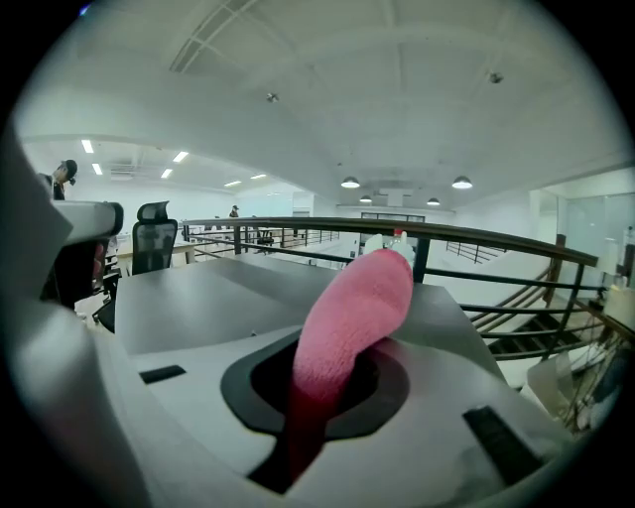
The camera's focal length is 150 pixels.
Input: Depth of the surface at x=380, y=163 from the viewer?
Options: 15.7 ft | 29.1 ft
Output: 15.7 ft
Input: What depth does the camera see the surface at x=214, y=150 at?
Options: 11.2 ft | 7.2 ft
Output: 7.2 ft
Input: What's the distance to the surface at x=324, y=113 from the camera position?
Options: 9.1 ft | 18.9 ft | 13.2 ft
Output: 9.1 ft
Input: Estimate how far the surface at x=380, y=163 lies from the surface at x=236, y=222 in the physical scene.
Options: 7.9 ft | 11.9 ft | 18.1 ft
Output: 18.1 ft
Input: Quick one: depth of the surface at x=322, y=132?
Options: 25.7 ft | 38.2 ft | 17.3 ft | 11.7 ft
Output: 11.7 ft
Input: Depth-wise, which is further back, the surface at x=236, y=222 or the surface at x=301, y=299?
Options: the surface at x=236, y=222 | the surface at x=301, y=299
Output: the surface at x=236, y=222
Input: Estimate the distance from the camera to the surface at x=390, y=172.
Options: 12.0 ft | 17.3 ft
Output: 17.3 ft
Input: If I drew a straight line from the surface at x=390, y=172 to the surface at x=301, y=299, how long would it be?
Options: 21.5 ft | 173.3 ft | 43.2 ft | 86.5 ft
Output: 21.5 ft
